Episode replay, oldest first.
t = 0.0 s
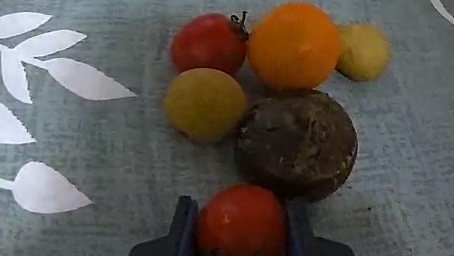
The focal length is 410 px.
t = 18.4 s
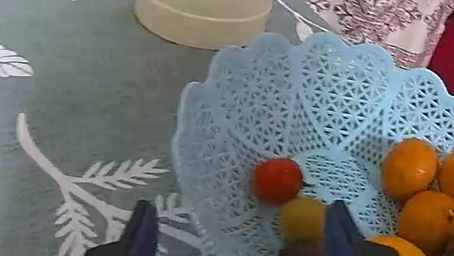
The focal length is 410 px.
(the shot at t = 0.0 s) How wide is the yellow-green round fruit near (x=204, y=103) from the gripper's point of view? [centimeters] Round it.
3 cm.
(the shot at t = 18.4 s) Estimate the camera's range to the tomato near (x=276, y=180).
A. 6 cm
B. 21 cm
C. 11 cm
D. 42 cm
B. 21 cm
